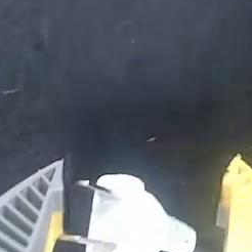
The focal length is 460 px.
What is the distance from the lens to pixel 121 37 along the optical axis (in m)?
0.126

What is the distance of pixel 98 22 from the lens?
12.5cm

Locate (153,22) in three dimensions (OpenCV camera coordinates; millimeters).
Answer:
(7, -28, 124)

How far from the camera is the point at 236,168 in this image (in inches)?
4.85

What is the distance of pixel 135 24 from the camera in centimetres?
12.4

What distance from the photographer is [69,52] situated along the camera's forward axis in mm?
129

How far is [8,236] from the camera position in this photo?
0.097m

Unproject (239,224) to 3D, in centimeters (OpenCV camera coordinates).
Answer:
(2.4, 2.1, 10.1)

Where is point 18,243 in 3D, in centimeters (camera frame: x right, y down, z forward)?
(-2.2, 2.4, 9.6)

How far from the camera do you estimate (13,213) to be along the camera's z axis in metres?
0.104

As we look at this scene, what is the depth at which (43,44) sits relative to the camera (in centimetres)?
12.8

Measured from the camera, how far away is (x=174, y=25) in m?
0.124
